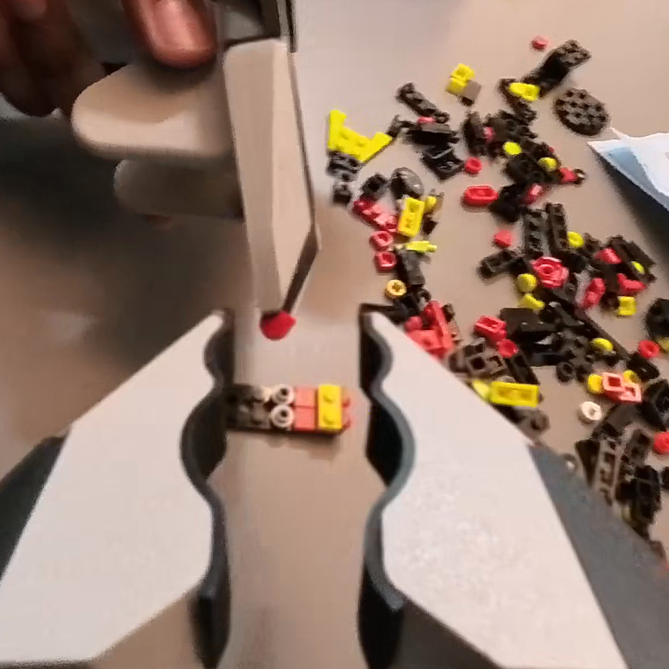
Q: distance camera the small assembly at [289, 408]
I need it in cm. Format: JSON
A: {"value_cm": 20.8}
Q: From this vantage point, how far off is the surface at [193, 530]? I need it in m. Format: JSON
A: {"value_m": 0.076}
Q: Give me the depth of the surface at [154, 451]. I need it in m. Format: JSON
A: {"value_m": 0.088}
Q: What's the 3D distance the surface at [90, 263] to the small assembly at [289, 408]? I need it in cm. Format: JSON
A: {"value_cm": 9.1}
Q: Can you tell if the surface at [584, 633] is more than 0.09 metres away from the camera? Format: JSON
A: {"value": false}
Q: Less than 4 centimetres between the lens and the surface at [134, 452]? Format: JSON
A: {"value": false}
